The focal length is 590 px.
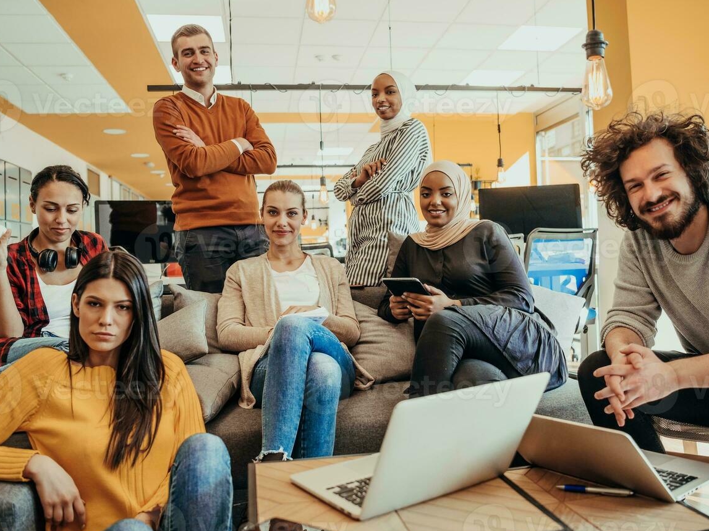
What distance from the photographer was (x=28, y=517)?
115 cm

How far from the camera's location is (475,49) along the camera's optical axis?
6.07 m

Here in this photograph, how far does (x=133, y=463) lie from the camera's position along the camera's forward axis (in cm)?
124

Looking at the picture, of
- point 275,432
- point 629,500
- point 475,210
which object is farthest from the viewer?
point 475,210

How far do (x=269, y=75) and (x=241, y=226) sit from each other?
462 cm

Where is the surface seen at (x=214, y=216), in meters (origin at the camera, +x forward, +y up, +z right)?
(2.43, 0.20, -0.57)

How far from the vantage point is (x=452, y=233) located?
2214 millimetres

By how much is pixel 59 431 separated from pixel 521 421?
92 cm

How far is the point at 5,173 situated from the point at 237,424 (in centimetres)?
629

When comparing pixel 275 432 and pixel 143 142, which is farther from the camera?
pixel 143 142

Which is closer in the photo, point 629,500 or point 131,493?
point 629,500

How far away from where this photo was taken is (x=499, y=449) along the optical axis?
1.01 meters

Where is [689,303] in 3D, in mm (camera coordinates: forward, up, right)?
(1576, -102, 899)

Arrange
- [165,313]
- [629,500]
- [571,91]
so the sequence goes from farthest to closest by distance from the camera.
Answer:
[571,91], [165,313], [629,500]

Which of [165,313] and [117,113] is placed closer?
[165,313]

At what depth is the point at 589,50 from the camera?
274 cm

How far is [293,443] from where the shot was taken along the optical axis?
1.62 metres

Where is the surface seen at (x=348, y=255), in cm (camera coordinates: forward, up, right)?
(282, 5, -3)

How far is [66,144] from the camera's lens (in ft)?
30.5

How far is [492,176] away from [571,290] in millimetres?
5812

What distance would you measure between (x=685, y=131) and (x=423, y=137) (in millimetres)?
1297

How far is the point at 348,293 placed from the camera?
2304 millimetres

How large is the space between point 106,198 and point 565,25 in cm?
1003
